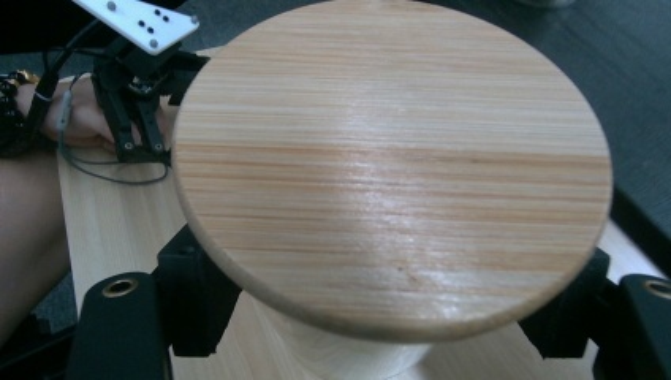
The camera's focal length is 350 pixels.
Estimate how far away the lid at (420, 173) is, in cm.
6.2
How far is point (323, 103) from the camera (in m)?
0.068
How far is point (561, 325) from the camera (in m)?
0.071
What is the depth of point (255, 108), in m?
0.067
